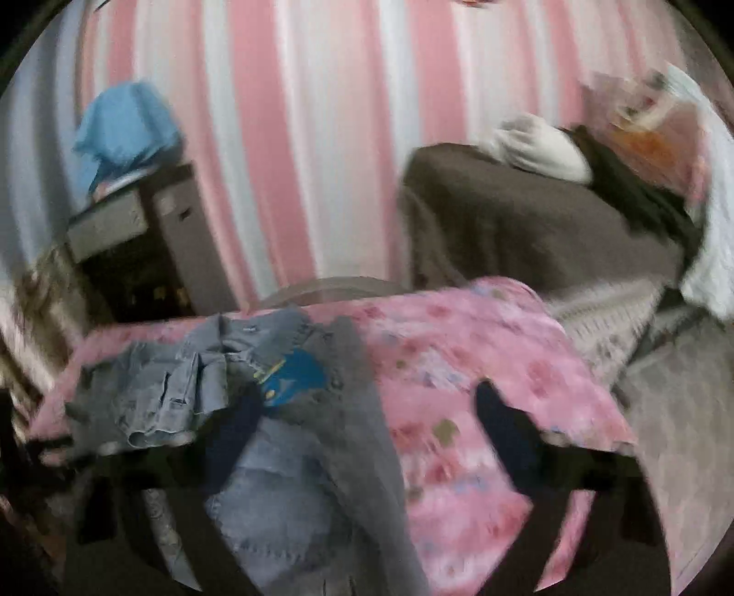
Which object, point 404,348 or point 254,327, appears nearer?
point 404,348

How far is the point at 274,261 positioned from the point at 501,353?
0.791m

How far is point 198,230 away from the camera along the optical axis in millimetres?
742

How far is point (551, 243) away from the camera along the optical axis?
383mm

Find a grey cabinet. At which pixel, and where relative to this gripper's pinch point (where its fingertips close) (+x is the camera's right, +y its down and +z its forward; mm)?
(152,239), offset (-499, -182, 373)

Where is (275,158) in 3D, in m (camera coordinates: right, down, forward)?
(-0.269, -0.420, 0.723)

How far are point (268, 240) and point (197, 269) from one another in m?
0.255

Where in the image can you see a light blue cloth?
[124, 133]

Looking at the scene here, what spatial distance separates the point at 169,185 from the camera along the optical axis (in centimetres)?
56.5

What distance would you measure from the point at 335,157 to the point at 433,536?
847 millimetres

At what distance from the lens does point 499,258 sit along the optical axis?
0.432 meters

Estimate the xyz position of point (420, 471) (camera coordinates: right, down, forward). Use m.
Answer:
(0.047, 0.151, 0.215)

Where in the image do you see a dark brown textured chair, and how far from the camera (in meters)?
[528, 229], 0.384 meters

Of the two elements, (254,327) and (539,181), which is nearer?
(254,327)

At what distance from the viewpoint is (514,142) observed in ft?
1.587

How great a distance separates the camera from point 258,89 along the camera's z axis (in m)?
0.592

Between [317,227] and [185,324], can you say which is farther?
[317,227]

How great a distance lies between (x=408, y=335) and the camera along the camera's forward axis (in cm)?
37.6

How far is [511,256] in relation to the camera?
1.379 feet

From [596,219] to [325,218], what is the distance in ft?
2.395
